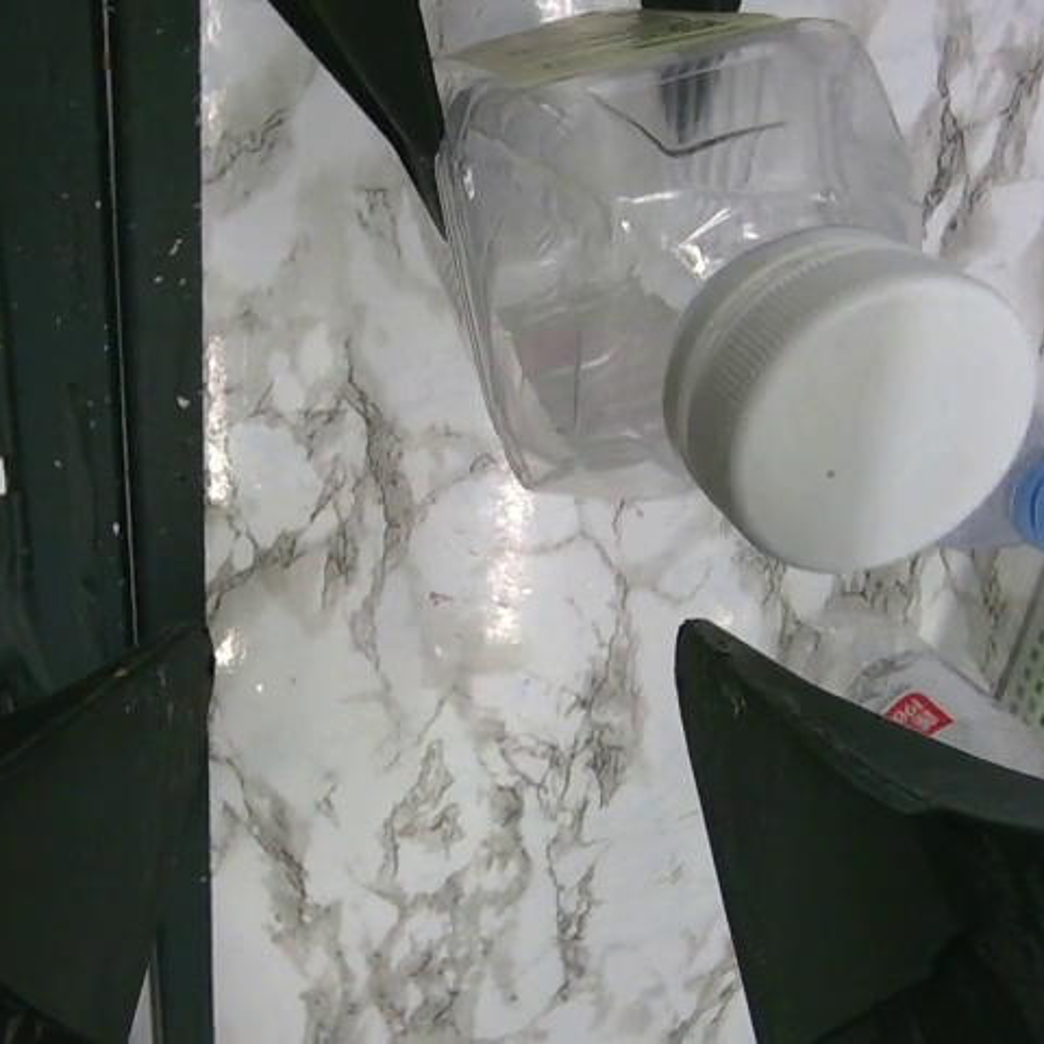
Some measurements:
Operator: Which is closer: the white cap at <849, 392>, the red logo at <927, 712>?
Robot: white cap
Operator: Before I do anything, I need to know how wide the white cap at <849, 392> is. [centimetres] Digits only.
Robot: 4.3
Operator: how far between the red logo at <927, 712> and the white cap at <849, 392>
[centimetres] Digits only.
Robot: 29.6
